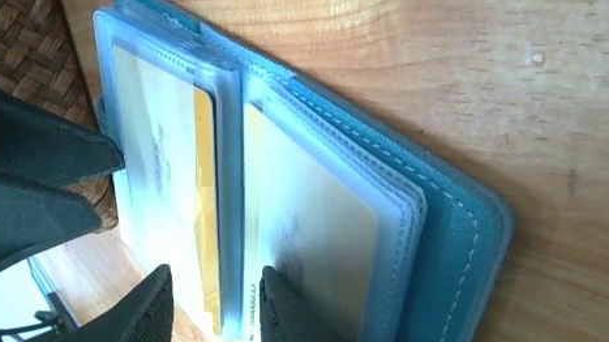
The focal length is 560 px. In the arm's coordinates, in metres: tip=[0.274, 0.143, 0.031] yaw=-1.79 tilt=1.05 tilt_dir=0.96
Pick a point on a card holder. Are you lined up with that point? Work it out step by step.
Card holder: at (417, 337)
Spot straight below the gripper: (278, 254)
Offset right in the picture ~ 0.056 m
Offset up in the picture ~ 0.019 m (as if seen from straight overhead; perspective puts the point's pixel below the landing spot)
Picture right, in the arm's axes = (cos(yaw), sin(yaw)) = (cos(-1.79), sin(-1.79)) = (-0.217, -0.976)
Picture up, in the arm's axes = (-sin(yaw), cos(yaw)) = (0.976, -0.217)
Move = offset right * picture right + offset up * picture up = 0.056 * (-0.217, -0.976) + 0.019 * (0.976, -0.217) = (0.006, -0.059) m
New position = tip + move = (0.274, 0.143) + (0.006, -0.059) = (0.280, 0.084) m
Length of the move = sqrt(0.006**2 + (-0.059)**2) = 0.059 m
Lined up (within 0.02 m)? 0.059 >= 0.02, so no
